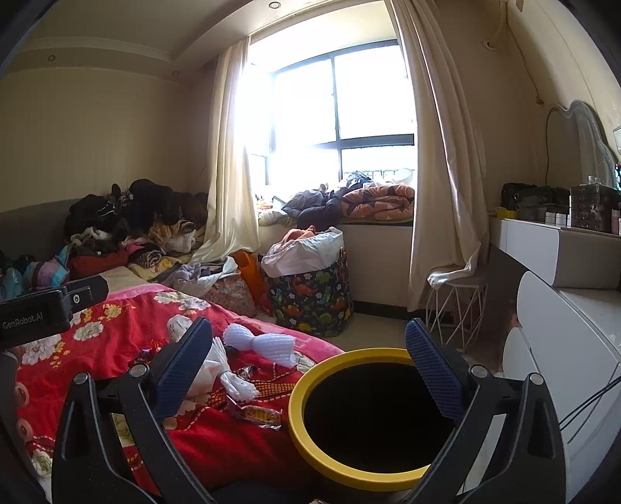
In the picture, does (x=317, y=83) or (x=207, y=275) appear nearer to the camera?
(x=207, y=275)

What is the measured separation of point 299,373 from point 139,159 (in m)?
2.729

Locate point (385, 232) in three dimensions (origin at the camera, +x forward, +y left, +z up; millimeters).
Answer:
(1482, -490, 141)

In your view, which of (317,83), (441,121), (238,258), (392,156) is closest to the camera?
(441,121)

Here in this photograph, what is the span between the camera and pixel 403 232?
4.648ft

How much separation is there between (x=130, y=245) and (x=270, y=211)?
120.0 cm

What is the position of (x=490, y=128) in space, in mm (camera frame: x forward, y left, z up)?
(959, -1084, 749)

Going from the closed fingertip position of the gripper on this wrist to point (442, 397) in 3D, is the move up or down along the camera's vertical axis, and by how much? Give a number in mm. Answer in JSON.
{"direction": "down", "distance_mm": 20}

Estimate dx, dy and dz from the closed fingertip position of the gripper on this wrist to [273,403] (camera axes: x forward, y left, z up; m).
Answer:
(0.172, 0.054, -0.185)

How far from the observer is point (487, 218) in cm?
100.3

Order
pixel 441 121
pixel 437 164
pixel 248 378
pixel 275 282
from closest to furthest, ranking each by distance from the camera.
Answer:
pixel 248 378, pixel 441 121, pixel 437 164, pixel 275 282

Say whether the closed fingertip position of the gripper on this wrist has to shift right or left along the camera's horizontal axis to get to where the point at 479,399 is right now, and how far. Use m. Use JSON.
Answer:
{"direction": "right", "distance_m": 0.053}

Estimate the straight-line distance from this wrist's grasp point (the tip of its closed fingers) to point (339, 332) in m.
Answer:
1.382

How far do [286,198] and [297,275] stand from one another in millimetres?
1034

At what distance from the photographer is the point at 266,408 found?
279 millimetres

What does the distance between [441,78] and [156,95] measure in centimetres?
291.7

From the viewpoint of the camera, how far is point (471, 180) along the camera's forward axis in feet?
3.231

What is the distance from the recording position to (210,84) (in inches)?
82.27

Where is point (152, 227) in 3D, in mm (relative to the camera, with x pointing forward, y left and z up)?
(1558, 1215, 209)

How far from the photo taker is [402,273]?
1.460 m

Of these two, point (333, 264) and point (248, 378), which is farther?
point (333, 264)

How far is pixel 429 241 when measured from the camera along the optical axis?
1207 mm

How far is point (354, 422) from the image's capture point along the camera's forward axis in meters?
0.377

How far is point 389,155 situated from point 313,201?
94.1cm

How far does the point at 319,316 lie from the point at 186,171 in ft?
7.618

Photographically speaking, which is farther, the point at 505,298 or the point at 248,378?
the point at 505,298

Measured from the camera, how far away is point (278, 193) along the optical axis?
2208 millimetres
